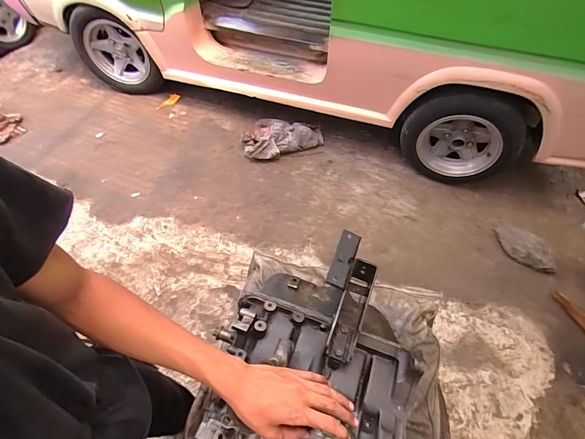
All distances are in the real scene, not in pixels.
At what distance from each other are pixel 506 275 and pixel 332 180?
0.876 meters

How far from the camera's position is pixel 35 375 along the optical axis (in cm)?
26.3

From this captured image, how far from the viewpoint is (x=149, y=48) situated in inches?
68.07

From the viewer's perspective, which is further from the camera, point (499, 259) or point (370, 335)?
point (499, 259)

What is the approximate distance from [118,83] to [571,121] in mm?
2231

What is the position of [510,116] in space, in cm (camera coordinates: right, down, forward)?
(88.4, -41.8, 137.6)

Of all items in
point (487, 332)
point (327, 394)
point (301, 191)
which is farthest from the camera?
point (301, 191)

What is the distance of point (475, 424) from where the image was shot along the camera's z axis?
119.3cm

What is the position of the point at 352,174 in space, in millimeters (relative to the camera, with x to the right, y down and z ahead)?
(308, -229, 1732)

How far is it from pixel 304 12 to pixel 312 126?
0.554 m

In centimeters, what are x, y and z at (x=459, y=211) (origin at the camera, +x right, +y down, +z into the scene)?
(80.4, -3.9, 163.7)

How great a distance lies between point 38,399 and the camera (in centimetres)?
26.8

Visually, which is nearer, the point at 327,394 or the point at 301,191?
the point at 327,394

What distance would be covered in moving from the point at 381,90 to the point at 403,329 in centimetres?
108.7

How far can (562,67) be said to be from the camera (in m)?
1.189

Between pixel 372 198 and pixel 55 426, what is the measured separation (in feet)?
5.023

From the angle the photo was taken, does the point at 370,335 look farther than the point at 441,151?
No

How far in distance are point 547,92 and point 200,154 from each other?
152.6 cm

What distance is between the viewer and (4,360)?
23.7cm

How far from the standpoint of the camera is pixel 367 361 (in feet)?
2.088

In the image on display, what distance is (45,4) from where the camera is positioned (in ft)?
5.629

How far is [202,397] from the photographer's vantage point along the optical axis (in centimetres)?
77.2

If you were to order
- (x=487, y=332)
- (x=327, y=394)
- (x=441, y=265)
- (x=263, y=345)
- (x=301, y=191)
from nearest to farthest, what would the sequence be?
(x=327, y=394)
(x=263, y=345)
(x=487, y=332)
(x=441, y=265)
(x=301, y=191)
